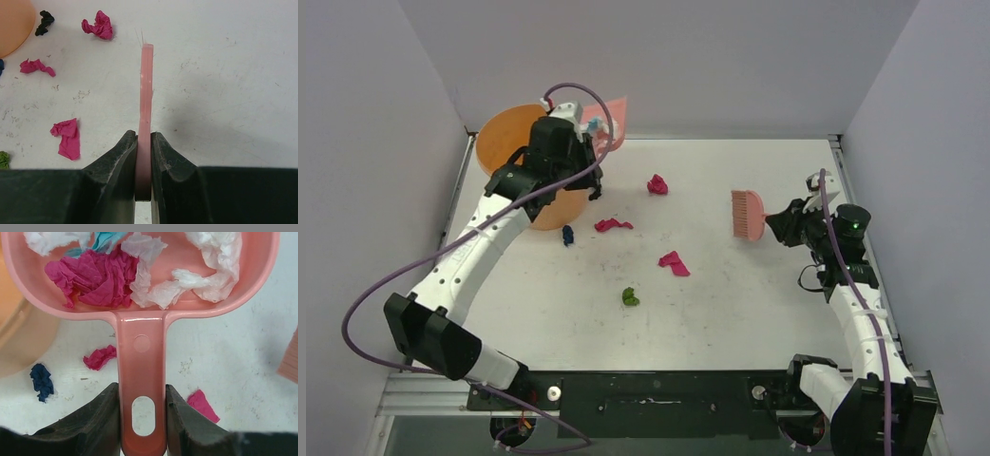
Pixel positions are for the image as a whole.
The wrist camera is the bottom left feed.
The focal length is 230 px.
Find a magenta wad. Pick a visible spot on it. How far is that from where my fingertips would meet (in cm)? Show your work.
Where the fingertips would meet: pixel (143, 388), depth ≈ 14.9 cm
Magenta wad: pixel (94, 277), depth ≈ 13.4 cm
Ahead = object depth - fingertip depth = 13.4 - 14.9 = -1.5 cm
Right of the fingertips ≈ -2.8 cm
Down from the fingertips ≈ -6.6 cm
Total distance = sqrt(ahead^2 + right^2 + down^2) = sqrt((-1.5)^2 + (-2.8)^2 + (-6.6)^2) = 7.3 cm
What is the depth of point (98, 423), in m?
0.086
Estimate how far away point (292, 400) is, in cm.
51.9
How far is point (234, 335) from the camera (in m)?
0.488
